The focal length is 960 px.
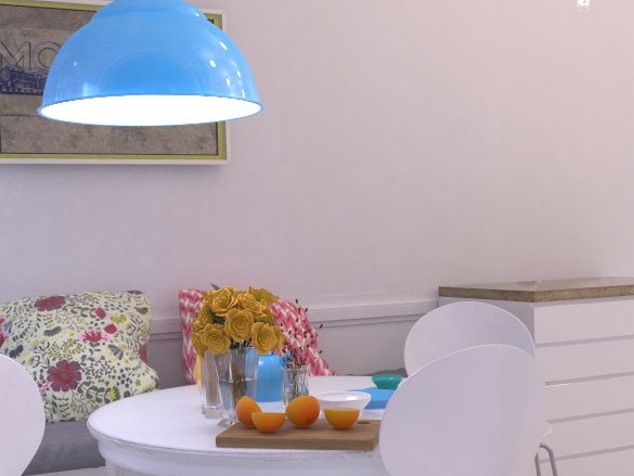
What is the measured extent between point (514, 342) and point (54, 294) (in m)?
1.73

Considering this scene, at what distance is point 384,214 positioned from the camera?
4359mm

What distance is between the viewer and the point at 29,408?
95.7 inches

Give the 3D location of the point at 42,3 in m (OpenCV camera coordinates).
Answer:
(-1.03, -0.88, 3.60)

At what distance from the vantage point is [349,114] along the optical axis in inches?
169

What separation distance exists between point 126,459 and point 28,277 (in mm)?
1588

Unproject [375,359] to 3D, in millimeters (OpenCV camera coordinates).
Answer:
(263, 547, 4329)

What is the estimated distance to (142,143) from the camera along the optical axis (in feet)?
12.4

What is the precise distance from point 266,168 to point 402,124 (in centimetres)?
72

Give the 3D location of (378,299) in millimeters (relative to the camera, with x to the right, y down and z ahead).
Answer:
(277, 279, 4334)

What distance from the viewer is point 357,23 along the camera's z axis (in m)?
4.31

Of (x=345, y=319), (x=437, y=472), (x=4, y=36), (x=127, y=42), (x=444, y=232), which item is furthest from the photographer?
(x=444, y=232)

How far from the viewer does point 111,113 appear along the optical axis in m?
2.65

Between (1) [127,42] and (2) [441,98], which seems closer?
(1) [127,42]

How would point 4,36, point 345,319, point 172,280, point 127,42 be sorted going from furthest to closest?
point 345,319 → point 172,280 → point 4,36 → point 127,42

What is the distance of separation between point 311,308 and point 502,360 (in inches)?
85.4

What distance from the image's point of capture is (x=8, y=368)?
94.4 inches

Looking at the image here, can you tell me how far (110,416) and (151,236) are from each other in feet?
4.75

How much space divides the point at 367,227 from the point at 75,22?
154cm

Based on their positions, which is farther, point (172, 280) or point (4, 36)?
point (172, 280)

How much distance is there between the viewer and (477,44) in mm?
4617

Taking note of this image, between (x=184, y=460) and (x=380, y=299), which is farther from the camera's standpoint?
(x=380, y=299)

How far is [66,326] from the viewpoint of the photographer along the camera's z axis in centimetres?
333
